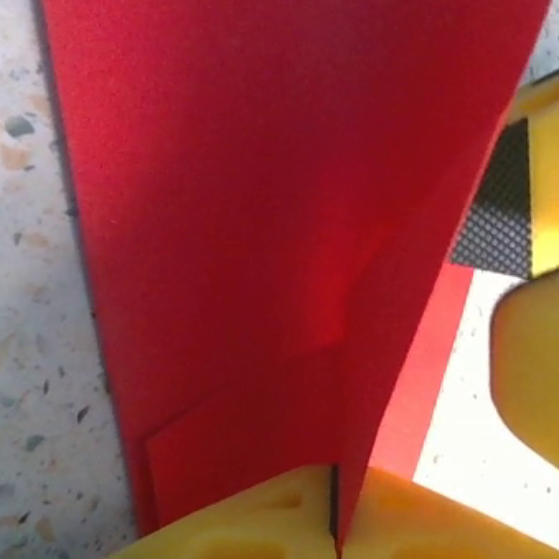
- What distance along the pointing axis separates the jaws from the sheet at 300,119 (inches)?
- 1.2 in.
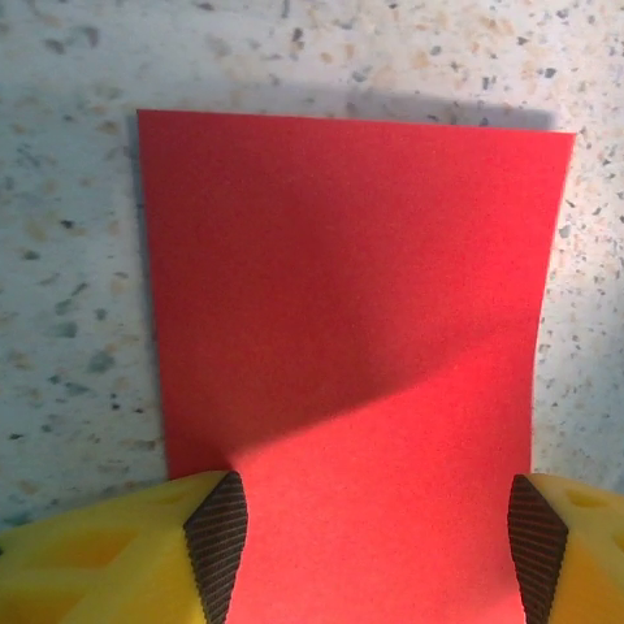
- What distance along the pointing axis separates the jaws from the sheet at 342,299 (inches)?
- 0.8 in.
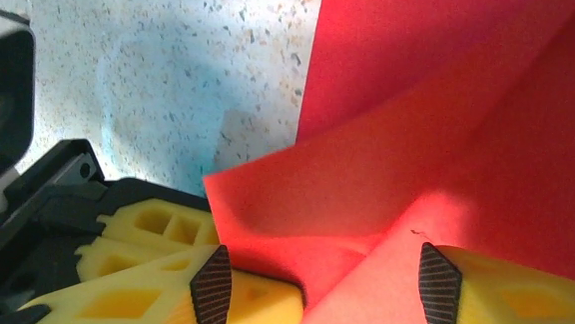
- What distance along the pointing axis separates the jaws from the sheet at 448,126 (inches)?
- 0.6 in.
